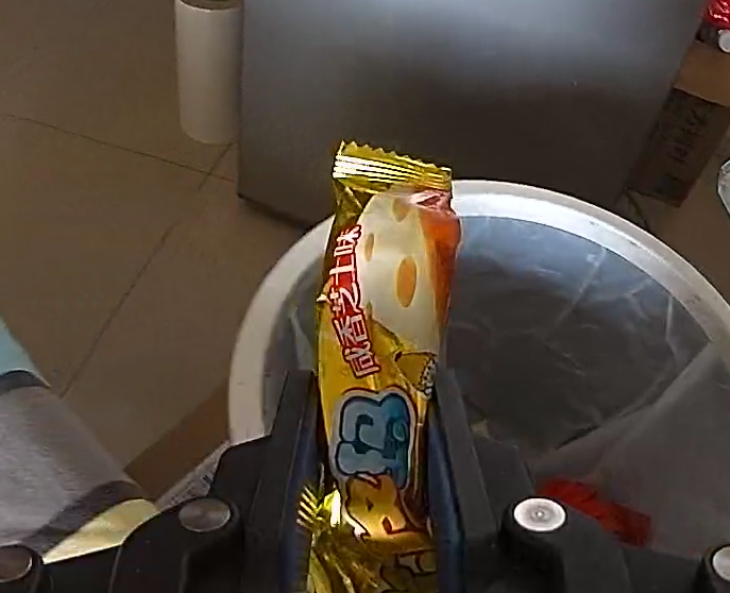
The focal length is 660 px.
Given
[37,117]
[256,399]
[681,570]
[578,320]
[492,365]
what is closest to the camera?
[681,570]

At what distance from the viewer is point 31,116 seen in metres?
1.012

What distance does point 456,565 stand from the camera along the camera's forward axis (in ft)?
0.253

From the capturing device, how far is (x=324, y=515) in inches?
4.16

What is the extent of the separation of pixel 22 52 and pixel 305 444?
4.383ft

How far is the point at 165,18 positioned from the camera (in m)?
1.264

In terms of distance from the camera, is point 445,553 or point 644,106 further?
point 644,106

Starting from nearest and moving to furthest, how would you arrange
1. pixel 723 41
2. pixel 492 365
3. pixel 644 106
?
1. pixel 492 365
2. pixel 644 106
3. pixel 723 41

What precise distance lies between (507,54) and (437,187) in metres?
0.550

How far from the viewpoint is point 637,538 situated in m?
0.303

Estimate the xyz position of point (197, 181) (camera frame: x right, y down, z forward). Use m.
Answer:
(-0.258, -0.173, 0.965)

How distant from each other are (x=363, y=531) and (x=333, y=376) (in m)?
0.027

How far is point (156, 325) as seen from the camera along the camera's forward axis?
797 mm

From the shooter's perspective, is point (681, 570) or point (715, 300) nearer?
point (681, 570)

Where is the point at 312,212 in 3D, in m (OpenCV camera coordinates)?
(-0.071, -0.113, 0.877)

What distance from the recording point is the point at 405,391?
11.0 centimetres

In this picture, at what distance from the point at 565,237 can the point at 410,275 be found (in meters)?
0.237

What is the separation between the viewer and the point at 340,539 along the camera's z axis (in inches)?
4.09

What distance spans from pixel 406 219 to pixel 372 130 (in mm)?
642

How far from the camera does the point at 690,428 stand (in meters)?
0.297

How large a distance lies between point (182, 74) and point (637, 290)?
2.675 feet

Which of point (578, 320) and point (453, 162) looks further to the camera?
point (453, 162)

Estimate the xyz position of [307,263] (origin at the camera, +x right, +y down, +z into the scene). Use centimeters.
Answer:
(-2.5, -1.4, 28.0)
